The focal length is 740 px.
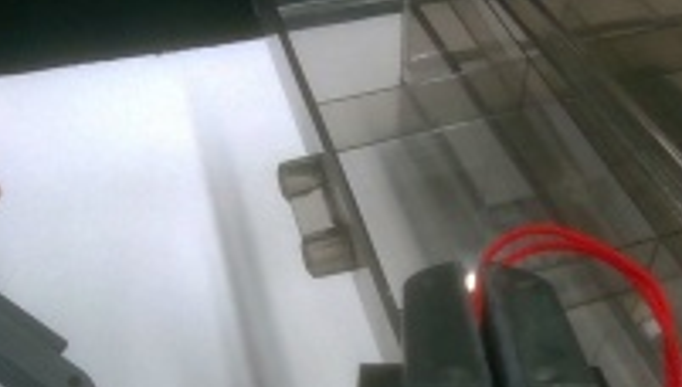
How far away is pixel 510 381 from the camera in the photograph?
0.073m

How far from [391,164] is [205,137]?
0.082 m

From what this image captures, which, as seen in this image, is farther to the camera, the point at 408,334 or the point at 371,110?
the point at 371,110

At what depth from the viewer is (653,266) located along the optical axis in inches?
6.47

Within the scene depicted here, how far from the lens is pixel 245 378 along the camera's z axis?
0.242 meters

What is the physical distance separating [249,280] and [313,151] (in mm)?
94

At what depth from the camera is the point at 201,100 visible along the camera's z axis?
34.7cm

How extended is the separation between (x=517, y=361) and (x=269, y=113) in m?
0.272

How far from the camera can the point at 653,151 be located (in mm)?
160

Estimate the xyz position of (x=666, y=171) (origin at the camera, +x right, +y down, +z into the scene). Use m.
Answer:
(0.071, -0.005, 0.156)

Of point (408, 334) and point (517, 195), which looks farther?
point (517, 195)

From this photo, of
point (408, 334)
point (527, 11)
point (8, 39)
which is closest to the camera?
point (408, 334)

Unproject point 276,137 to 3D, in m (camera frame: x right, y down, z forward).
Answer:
(-0.027, -0.023, 0.326)

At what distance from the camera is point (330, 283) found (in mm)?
269

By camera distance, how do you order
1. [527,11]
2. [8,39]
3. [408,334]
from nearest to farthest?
[408,334], [527,11], [8,39]

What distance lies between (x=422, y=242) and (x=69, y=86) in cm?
18.6

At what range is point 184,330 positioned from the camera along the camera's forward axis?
0.258 metres

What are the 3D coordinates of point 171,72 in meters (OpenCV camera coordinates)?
(-0.078, -0.055, 0.362)

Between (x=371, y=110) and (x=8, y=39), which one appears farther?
(x=8, y=39)

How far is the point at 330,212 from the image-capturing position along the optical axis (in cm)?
17.4

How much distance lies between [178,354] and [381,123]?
10.6cm

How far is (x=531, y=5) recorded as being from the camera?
204 millimetres

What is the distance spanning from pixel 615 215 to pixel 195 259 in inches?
6.34
